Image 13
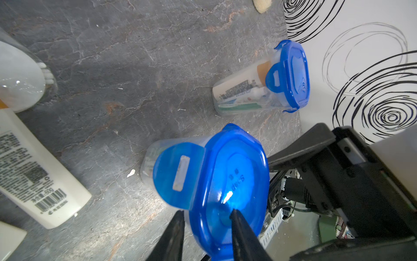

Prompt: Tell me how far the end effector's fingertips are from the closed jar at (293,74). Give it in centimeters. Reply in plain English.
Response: The closed jar at (293,74) is 18.2 cm away.

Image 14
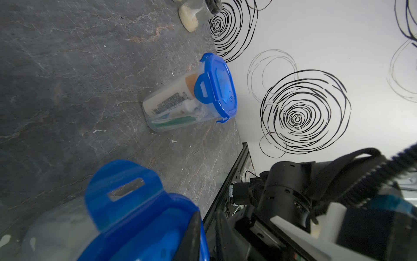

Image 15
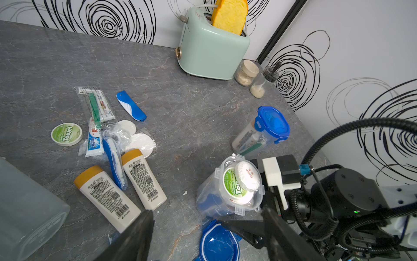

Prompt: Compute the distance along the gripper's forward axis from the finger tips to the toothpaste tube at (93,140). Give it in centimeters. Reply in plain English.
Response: 18.4 cm along the approach axis.

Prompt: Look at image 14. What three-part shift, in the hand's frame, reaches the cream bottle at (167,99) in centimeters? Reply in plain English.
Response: Go 6.0 cm to the left, 2.9 cm up and 15.7 cm forward.

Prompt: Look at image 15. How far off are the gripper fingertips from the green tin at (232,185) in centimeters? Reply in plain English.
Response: Estimated at 13.2 cm.

